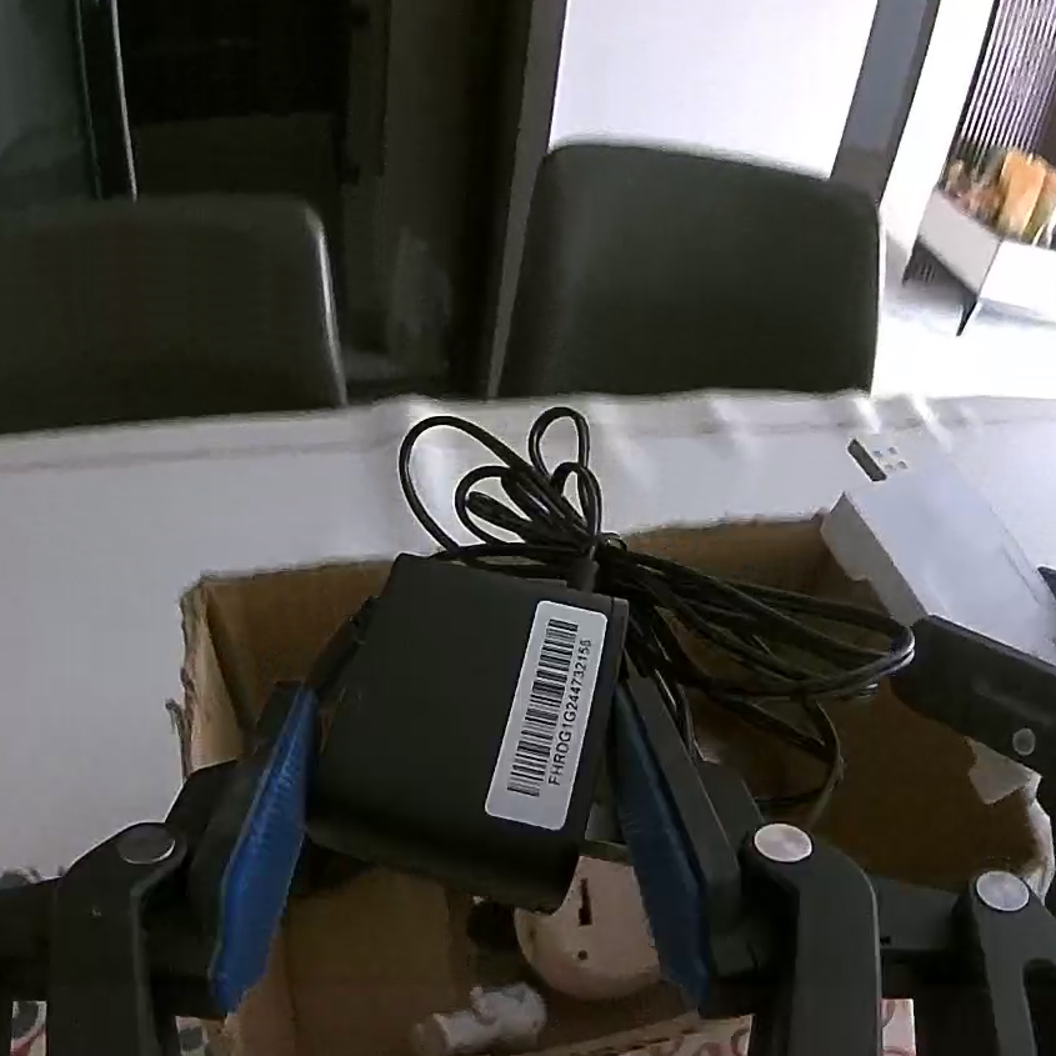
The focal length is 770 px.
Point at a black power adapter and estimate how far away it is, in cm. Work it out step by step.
Pixel: (466, 736)
Edges: (339, 692), (601, 761)
Size in the image = √((601 - 339)² + (761 - 692)²) = 271 px
Actual size ≈ 4.1 cm
Depth = focal length × actual size / size in the image = 770 × 4.1 / 271 = 11.6 cm
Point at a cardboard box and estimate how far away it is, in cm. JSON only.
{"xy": [369, 956], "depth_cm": 26.5}
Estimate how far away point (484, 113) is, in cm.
131.9
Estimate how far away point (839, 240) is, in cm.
66.2
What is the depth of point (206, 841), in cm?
8.0
